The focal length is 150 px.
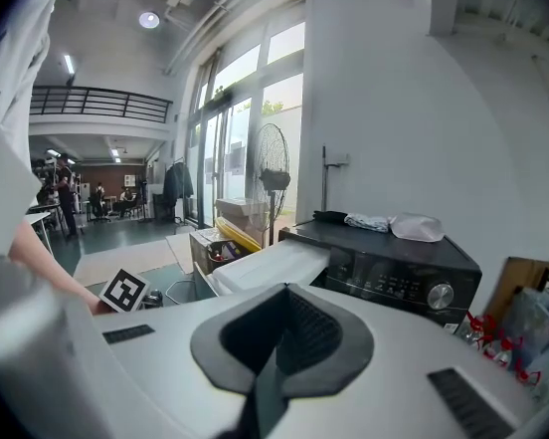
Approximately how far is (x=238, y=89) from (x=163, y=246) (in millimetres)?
2992

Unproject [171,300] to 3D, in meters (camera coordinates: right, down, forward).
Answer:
(-0.951, 0.742, 1.169)

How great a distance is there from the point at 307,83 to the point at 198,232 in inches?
74.64

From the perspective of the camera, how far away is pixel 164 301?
3.743 ft

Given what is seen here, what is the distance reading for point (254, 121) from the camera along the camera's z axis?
1.971 metres

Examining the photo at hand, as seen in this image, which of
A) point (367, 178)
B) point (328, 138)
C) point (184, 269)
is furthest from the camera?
point (184, 269)

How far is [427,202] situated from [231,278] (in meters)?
1.146

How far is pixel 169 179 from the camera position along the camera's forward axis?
3.008 meters

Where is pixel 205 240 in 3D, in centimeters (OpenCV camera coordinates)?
(-67.6, 20.7, 141.4)

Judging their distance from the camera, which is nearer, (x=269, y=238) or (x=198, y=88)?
(x=269, y=238)

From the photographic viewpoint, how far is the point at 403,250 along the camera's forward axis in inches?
12.54

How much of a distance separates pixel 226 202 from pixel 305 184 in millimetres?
920

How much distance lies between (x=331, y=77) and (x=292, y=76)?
94.8 centimetres

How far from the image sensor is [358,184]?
0.965 m

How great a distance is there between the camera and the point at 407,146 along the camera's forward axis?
69.7 centimetres

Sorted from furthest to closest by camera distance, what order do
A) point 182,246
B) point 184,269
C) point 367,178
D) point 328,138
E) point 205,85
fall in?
point 205,85 → point 182,246 → point 184,269 → point 328,138 → point 367,178

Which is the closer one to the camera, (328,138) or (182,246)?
(328,138)

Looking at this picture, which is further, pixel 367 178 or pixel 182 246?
pixel 182 246

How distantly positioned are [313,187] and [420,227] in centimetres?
88.8

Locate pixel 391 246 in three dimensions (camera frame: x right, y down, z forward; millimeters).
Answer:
(331, 82, 353)

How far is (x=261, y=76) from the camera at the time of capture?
5.684 ft

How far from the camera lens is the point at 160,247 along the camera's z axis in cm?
223.4

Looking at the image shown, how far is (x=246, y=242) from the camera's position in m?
0.992
